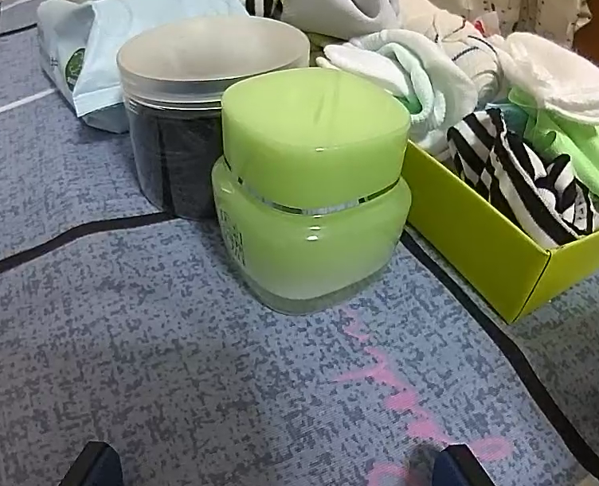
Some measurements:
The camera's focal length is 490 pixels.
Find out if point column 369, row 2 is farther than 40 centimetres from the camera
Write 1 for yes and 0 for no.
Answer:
0
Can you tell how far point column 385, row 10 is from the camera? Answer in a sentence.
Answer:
That's 19.8 centimetres.
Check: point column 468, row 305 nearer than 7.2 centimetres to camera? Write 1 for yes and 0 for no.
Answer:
0
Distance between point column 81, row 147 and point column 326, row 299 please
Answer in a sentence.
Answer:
My estimate is 14.6 centimetres.
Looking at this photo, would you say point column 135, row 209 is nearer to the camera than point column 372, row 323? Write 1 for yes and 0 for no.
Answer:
0
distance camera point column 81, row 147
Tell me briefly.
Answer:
Around 21.6 centimetres.
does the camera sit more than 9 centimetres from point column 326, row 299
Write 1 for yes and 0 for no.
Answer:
1
